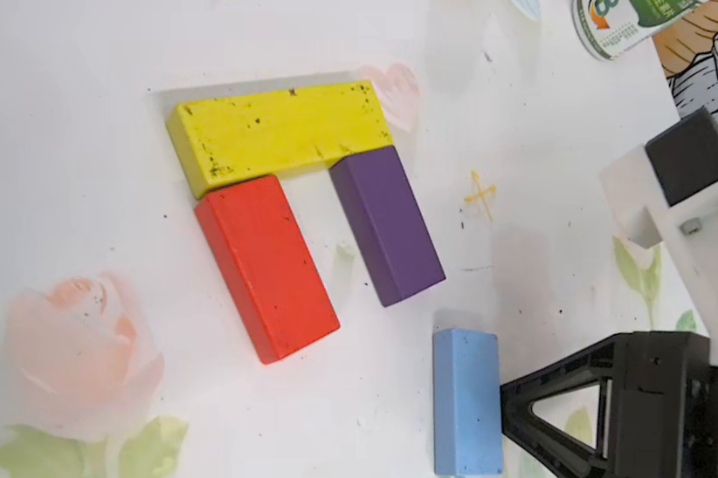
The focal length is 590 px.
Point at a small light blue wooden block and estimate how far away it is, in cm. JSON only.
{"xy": [466, 401], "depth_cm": 26.2}
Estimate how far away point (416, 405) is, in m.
0.259
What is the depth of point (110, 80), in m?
0.205
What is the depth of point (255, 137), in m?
0.218
